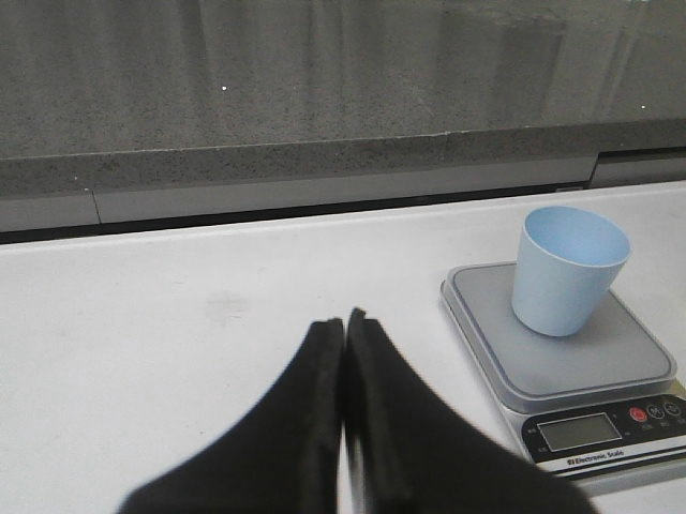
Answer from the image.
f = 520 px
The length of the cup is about 9.9 centimetres.
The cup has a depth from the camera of 38.8 centimetres.
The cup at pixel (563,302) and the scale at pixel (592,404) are 7.7 centimetres apart.
